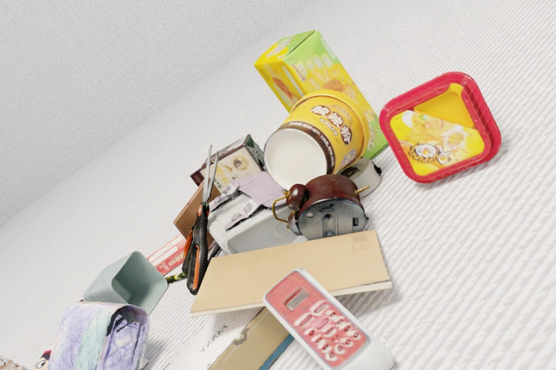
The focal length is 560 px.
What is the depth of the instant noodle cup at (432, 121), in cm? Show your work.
Endpoints: (393, 153), (488, 107)
Actual span ≈ 13.1 cm
Span in pixels = sqrt((488 - 393)^2 + (153 - 107)^2) = 106 px
Depth = focal length * actual span / span in pixels = 560 * 13.1 / 106 = 69.2 cm
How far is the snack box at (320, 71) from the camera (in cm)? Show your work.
Endpoints: (285, 37), (369, 158)
Actual span ≈ 23.4 cm
Span in pixels = sqrt((369 - 285)^2 + (158 - 37)^2) = 147 px
Depth = focal length * actual span / span in pixels = 560 * 23.4 / 147 = 89.1 cm
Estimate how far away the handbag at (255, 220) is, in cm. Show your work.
Endpoints: (209, 222), (283, 196)
Actual span ≈ 11.8 cm
Span in pixels = sqrt((283 - 209)^2 + (222 - 196)^2) = 78 px
Depth = focal length * actual span / span in pixels = 560 * 11.8 / 78 = 84.7 cm
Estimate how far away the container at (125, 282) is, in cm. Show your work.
Endpoints: (138, 251), (96, 302)
Actual span ≈ 11.4 cm
Span in pixels = sqrt((138 - 96)^2 + (302 - 251)^2) = 66 px
Depth = focal length * actual span / span in pixels = 560 * 11.4 / 66 = 96.7 cm
